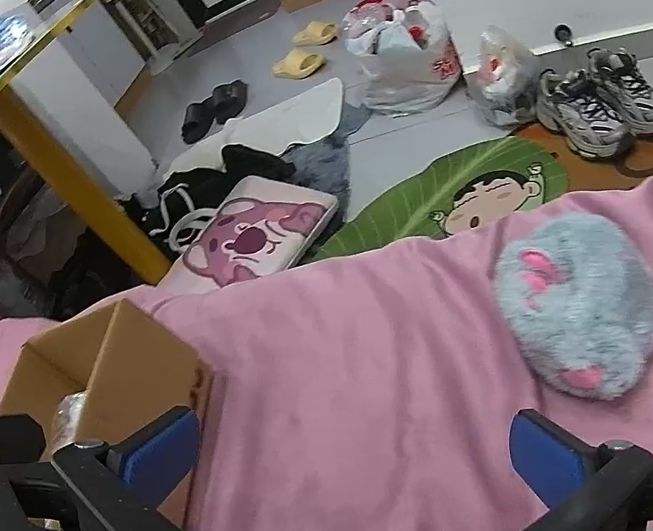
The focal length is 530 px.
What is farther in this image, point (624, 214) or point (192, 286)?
point (192, 286)

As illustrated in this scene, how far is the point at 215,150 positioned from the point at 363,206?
67.1cm

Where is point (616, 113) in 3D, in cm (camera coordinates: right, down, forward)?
(54.7, -29.5, 88.3)

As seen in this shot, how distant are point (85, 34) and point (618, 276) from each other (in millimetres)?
2716

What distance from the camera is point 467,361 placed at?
0.293 m

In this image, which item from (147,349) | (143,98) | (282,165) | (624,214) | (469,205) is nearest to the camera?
(624,214)

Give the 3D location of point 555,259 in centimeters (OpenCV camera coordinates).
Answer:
(11.5, -0.4, 25.3)

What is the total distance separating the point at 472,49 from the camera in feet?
3.790

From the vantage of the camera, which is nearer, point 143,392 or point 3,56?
point 143,392

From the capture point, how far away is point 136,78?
2.608 meters

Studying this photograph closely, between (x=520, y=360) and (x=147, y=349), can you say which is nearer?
(x=520, y=360)

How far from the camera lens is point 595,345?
8.46 inches

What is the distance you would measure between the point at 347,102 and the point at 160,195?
58.2cm

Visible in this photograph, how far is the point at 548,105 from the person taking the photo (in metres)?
0.986

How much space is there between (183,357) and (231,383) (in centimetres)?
4.5

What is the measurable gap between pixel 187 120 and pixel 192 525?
5.578 ft

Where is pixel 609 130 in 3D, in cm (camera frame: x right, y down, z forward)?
(52.2, -25.7, 87.5)

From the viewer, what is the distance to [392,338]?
33.6cm

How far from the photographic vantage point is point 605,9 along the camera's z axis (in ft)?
3.309

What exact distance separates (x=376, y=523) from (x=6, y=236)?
1.400 meters

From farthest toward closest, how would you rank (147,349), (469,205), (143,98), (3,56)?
(143,98), (469,205), (3,56), (147,349)

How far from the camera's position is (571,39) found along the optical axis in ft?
3.447

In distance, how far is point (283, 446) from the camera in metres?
0.327
